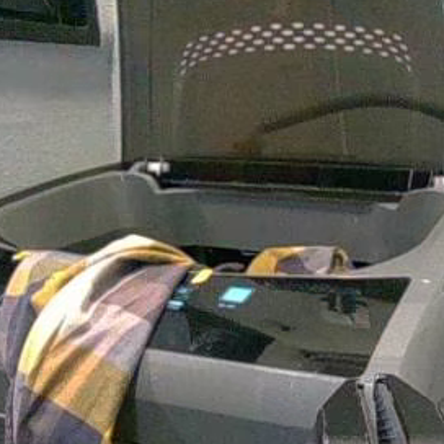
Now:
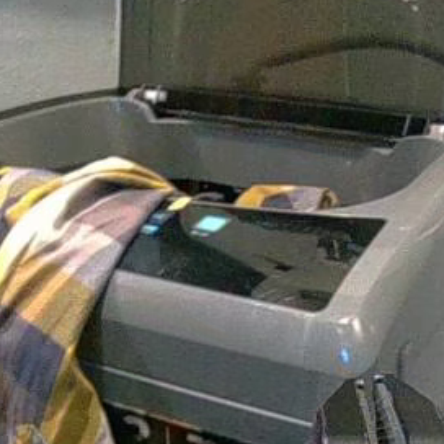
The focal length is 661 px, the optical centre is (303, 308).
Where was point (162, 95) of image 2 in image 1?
[165, 166]
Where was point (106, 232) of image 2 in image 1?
[134, 311]
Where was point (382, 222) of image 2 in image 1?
[407, 281]
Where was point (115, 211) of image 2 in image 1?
[140, 289]
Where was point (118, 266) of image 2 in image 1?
[148, 345]
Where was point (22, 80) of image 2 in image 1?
[25, 161]
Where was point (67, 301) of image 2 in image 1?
[101, 383]
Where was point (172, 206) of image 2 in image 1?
[195, 279]
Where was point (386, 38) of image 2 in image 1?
[382, 97]
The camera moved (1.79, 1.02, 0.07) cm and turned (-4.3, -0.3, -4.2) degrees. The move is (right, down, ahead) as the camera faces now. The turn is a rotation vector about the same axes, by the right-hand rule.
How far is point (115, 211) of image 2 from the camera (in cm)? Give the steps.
Match in image 1: (140, 289)
Lens distortion: small
With the camera's turn undone = (140, 289) rotated by (4.3, 0.3, 4.2) degrees = (146, 227)
Shift in x = 146 − 115 = 31 px
Pixels from centre = 146 − 303 = -157 px
Depth = (focal length × move right − pixels from centre × move ahead) / shift = (661 × 1.79 − (-157) × 0.07) / 31 = (1183.19 − (-10.99)) / 31 = 1194.18 / 31 = 38.5 cm
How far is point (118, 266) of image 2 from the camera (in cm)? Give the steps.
Match in image 1: (148, 345)
Lens distortion: small
With the camera's turn undone = (148, 345) rotated by (4.3, 0.3, 4.2) degrees = (151, 284)
Shift in x = 151 − 118 = 33 px
Pixels from centre = 151 − 303 = -152 px
Depth = (focal length × move right − pixels from centre × move ahead) / shift = (661 × 1.79 − (-152) × 0.07) / 33 = (1183.19 − (-10.64)) / 33 = 1193.83 / 33 = 36.2 cm
